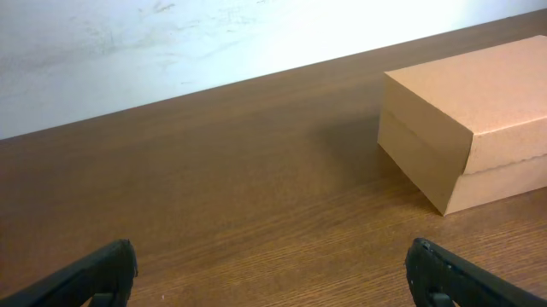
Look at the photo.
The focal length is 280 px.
Could you check if the spot at pixel x=196, y=42 is closer to the camera than 940 millimetres?
Yes
Would the spot at pixel x=313, y=71 be farther from the viewpoint than the spot at pixel x=175, y=269?
Yes
Tell me the distance between the camera and the spot at pixel x=426, y=29. Use a full sentence.
The spot at pixel x=426, y=29 lies at roughly 639 millimetres from the camera.
Estimate the distance from the camera to the spot at pixel x=397, y=193. Use a full sentence.
Looking through the camera, the spot at pixel x=397, y=193 is about 301 millimetres away.
For this image, determine the depth of the spot at pixel x=479, y=246. Use a full sentence.
In this image, the depth of the spot at pixel x=479, y=246 is roughly 242 millimetres.
Please report the distance between the lens and the spot at pixel x=313, y=264. Use a full sentence.
The camera is separated from the spot at pixel x=313, y=264 by 252 millimetres.
What's the spatial distance between the spot at pixel x=196, y=42 and the spot at pixel x=397, y=193? Use a full sentence.
Measured in 3D, the distance from the spot at pixel x=196, y=42 to the spot at pixel x=397, y=193 is 461 millimetres.
